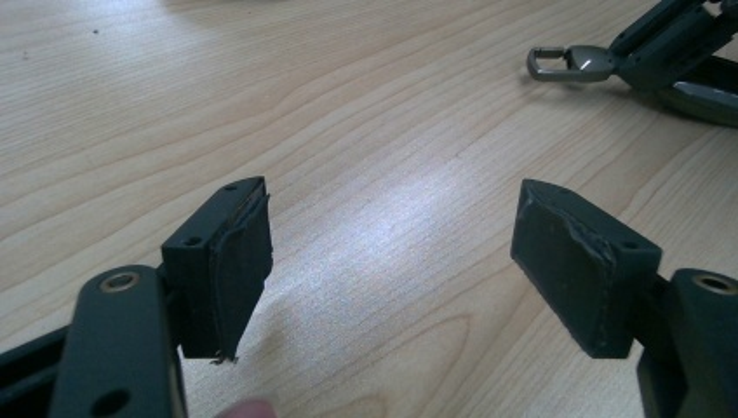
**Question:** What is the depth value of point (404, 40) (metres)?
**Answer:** 0.212

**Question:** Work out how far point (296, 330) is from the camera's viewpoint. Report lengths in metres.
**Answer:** 0.121

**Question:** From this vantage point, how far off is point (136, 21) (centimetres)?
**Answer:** 19.3

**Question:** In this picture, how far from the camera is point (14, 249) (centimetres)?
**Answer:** 12.4

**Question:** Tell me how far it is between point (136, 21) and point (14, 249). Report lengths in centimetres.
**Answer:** 13.0

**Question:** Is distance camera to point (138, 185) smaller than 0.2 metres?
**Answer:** Yes

